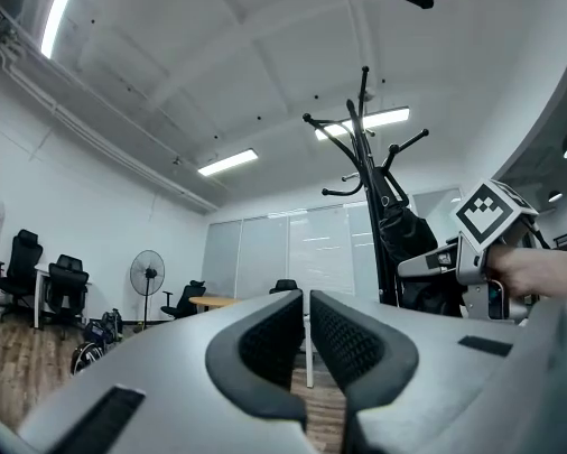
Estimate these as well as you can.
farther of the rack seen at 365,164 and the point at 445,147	point at 445,147
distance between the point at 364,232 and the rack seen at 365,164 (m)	2.56
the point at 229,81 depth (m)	2.16
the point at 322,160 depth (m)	3.40
